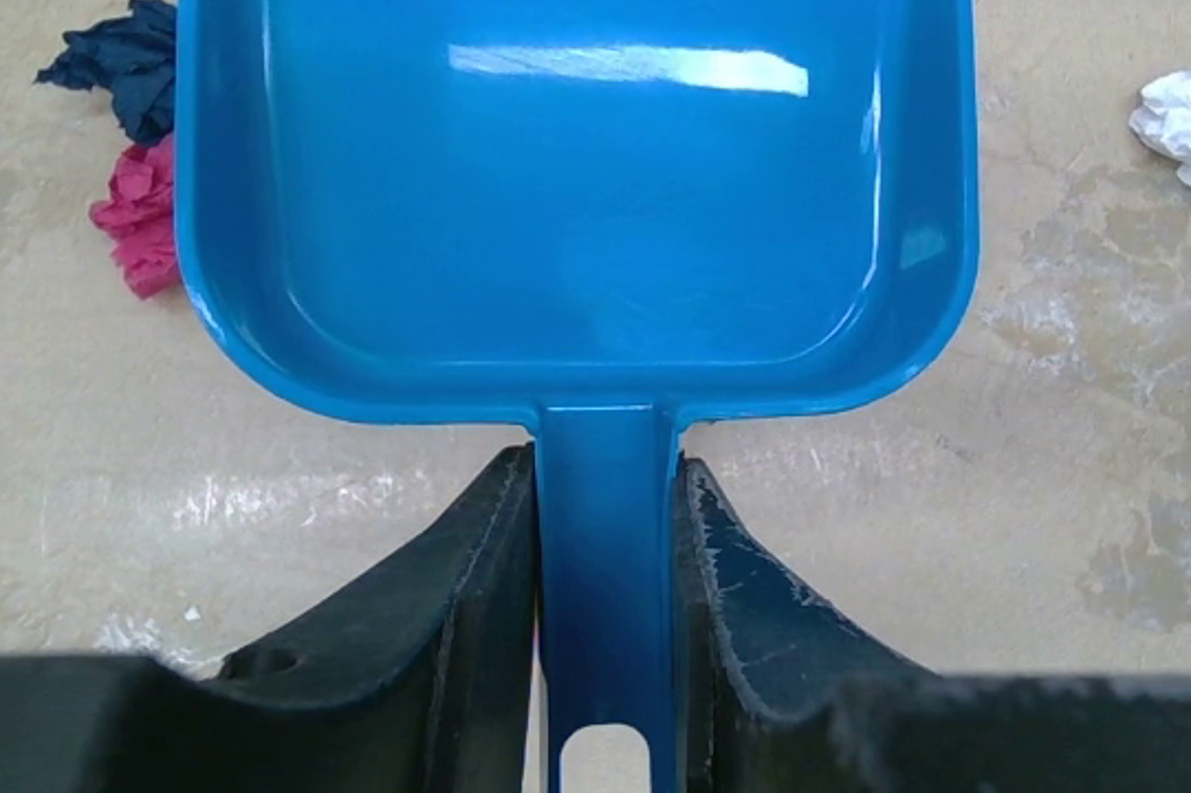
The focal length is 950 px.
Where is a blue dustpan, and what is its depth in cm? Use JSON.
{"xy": [580, 117], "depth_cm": 15.4}
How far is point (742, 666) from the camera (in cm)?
7.1
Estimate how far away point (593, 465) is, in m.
0.134
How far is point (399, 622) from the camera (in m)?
0.082
